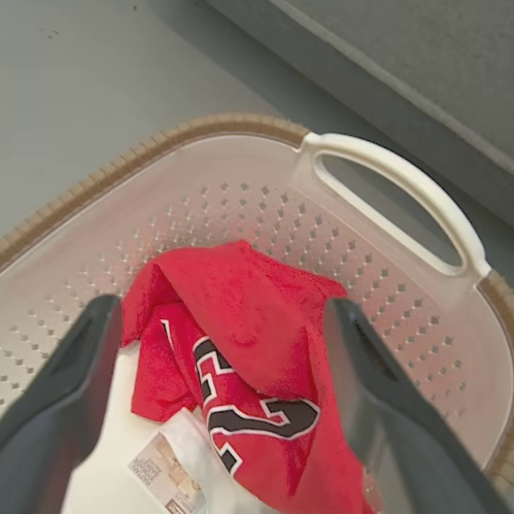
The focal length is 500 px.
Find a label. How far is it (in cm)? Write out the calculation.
Location: (168, 463)
Endpoints: (143, 449), (195, 508)
Span in the image = √((195 − 143)² + (508 − 449)²) = 79 px
Actual span ≈ 5.2 cm
Distance from the camera = focal length × actual span / span in the image = 500 × 5.2 / 79 = 32.9 cm
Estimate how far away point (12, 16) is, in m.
0.515
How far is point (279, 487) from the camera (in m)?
0.257
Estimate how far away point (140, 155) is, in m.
0.268
